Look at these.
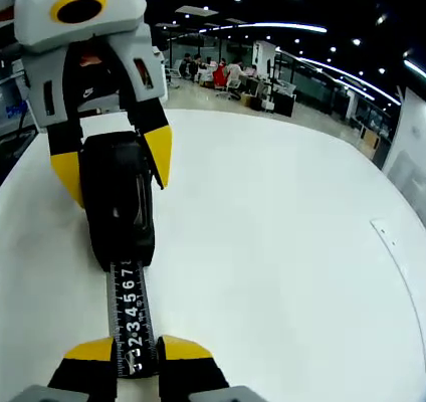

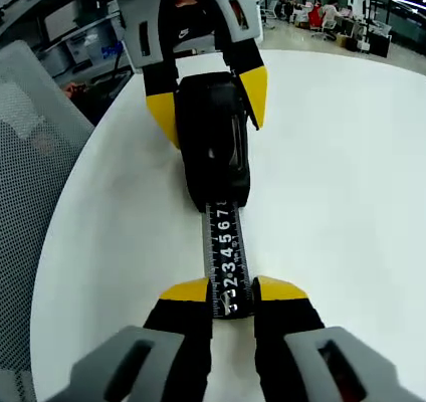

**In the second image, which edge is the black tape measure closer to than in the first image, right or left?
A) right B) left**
A) right

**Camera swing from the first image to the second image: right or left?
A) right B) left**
B) left

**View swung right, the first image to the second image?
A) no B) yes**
A) no

